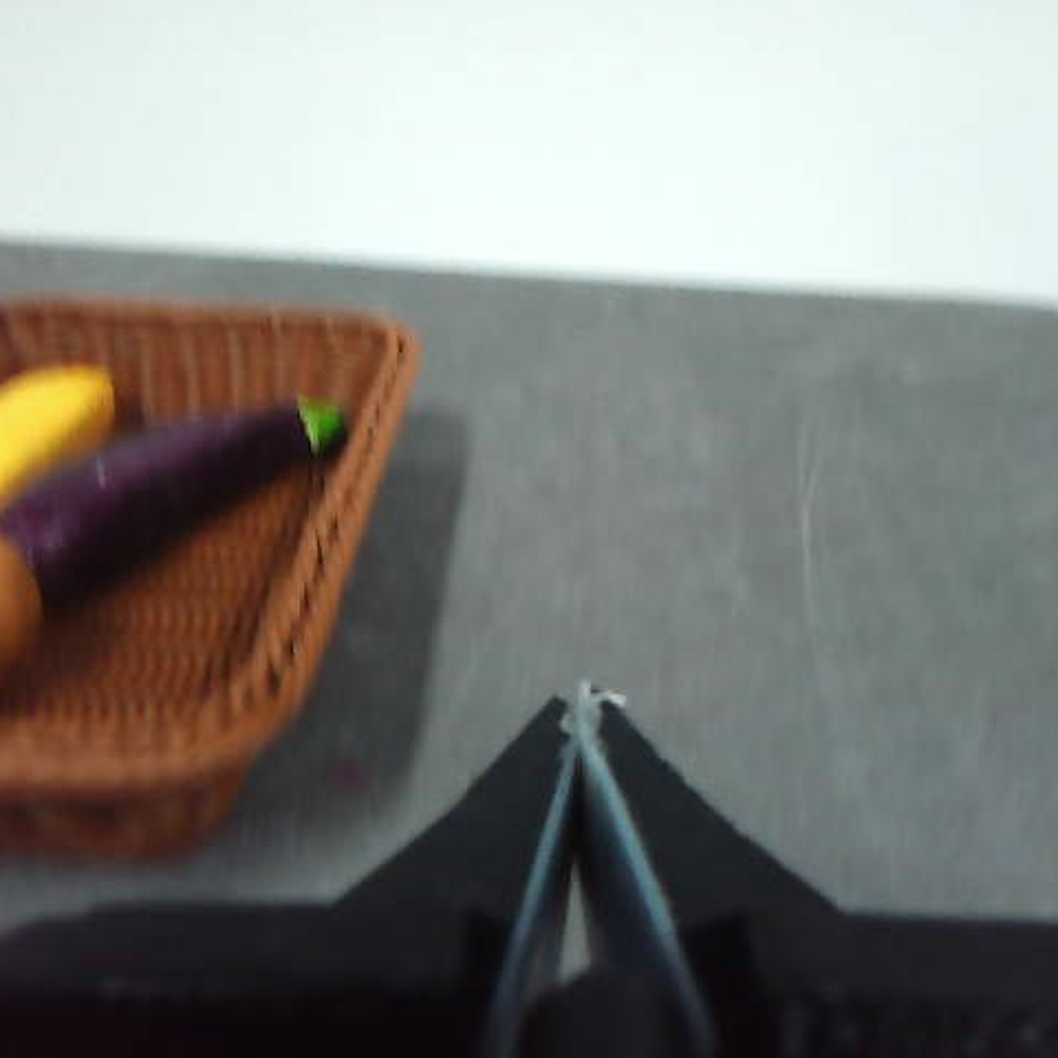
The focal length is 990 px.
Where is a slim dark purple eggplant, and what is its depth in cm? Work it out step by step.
Pixel: (111, 508)
Edge pixels: (146, 431), (197, 518)
Apparent size = sqrt((197 - 146)^2 + (518 - 431)^2) = 101 px
True size: about 3.5 cm
Depth = focal length * true size / apparent size = 990 * 3.5 / 101 = 34.3 cm
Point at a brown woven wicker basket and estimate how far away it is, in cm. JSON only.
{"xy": [115, 750], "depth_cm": 21.0}
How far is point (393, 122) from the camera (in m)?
0.67
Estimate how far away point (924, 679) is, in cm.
35.4
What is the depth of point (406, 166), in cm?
68.2
